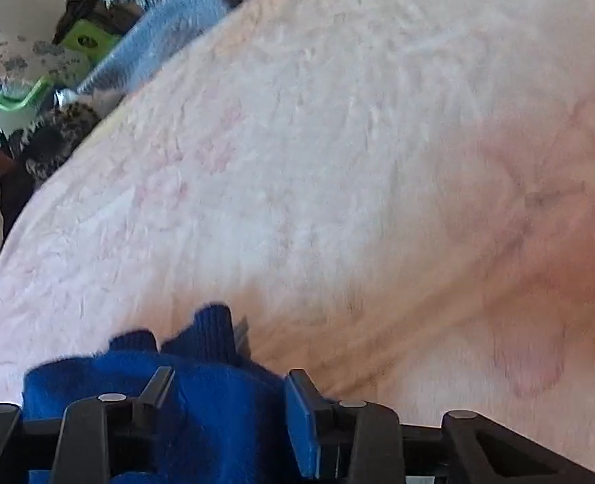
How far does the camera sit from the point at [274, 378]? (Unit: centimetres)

19.4 cm

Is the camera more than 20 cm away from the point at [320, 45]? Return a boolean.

True

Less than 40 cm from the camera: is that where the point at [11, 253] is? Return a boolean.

False

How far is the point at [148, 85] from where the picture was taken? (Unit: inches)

21.8 in

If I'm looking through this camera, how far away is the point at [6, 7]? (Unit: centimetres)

225.2 cm

